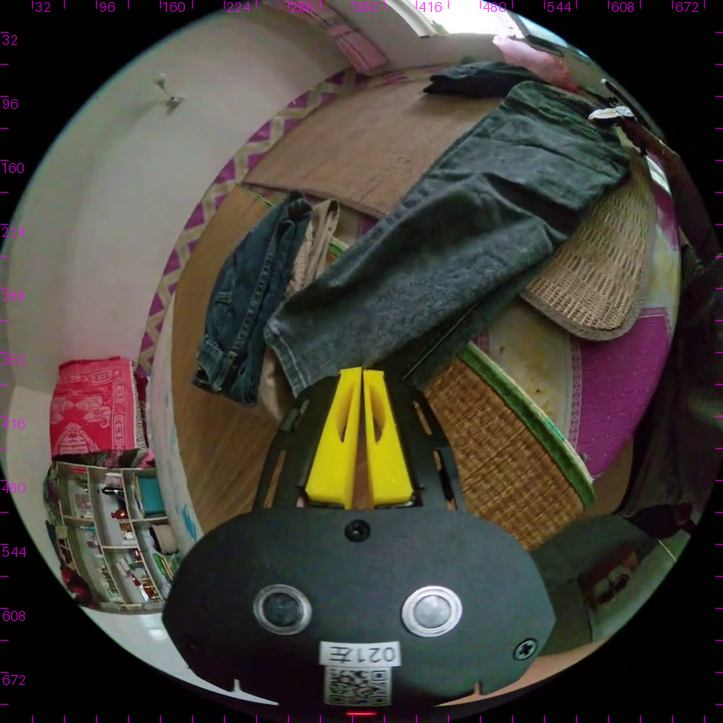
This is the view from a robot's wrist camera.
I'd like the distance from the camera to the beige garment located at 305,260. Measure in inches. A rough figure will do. The camera is 13in from the beige garment located at 305,260.
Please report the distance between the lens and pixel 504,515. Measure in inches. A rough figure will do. Close to 7in.
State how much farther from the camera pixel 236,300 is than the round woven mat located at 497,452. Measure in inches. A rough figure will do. Just about 6in.
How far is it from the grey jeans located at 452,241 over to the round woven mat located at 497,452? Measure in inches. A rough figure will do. It comes to 11in.
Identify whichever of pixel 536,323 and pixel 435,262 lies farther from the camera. Pixel 435,262, I'd say.
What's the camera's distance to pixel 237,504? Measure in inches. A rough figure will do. The depth is 16in.
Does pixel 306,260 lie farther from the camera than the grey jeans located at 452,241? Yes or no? Yes.
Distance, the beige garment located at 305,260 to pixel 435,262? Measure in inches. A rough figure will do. approx 9in
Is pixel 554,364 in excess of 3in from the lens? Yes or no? Yes.
